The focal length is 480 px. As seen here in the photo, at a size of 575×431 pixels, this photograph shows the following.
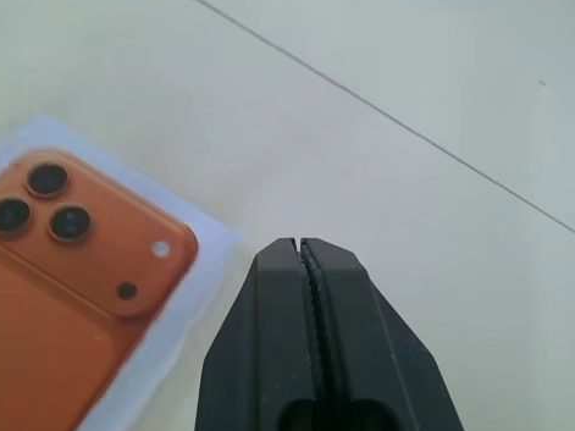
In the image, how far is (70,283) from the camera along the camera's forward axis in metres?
0.15

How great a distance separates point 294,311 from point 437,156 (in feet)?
0.75

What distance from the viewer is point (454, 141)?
28.7 centimetres

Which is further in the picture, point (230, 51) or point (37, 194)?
point (230, 51)

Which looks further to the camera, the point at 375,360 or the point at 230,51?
the point at 230,51

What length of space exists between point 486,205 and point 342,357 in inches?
9.14

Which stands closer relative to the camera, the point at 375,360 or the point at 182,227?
the point at 375,360

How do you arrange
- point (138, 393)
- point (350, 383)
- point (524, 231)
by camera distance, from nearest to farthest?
point (350, 383), point (138, 393), point (524, 231)

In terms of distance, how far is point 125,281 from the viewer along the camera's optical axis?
157 millimetres

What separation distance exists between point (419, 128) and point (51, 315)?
219mm

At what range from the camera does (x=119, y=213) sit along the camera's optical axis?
16.8 centimetres

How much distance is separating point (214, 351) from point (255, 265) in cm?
1.8

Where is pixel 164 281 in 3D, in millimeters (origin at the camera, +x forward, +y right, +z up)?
(162, -42, -23)

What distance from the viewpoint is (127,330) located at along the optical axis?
0.498 feet

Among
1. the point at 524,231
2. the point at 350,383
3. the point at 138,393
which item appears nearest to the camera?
the point at 350,383

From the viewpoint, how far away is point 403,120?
0.929 feet

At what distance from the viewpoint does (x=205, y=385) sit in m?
0.06

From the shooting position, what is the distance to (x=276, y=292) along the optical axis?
7.3 centimetres

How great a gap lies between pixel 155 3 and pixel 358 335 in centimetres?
26.6

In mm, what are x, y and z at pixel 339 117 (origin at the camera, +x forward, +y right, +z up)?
(271, 29, 54)

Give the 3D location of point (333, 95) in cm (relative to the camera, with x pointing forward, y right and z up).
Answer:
(27.8, 2.6, 6.8)

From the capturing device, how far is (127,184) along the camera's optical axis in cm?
18.6
